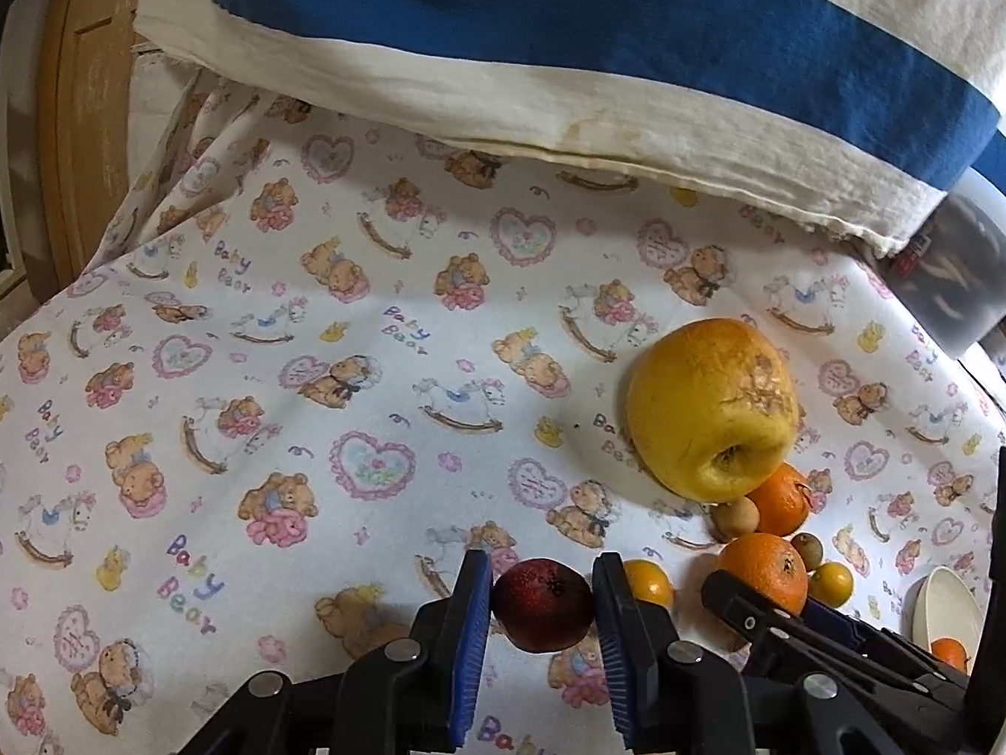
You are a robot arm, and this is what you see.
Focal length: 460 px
**Question:** If the printed cloth @ (x=338, y=353) were shoved to the left across the picture, would it head toward the edge or the middle?
**Answer:** the edge

**Question:** Which direction, right or left, would a camera pan that heads toward the printed cloth @ (x=338, y=353)?
**Answer:** left

